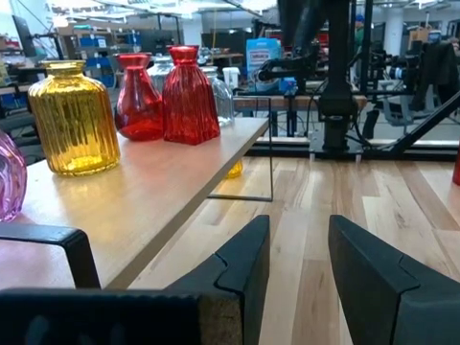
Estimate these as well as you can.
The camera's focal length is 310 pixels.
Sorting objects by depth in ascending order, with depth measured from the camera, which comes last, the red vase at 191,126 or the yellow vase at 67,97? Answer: The red vase.
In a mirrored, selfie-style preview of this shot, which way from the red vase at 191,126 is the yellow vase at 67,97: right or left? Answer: Right.
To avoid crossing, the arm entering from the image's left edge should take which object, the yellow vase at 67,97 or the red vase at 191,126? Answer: The yellow vase.
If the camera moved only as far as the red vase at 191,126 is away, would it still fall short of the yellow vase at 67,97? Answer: No.
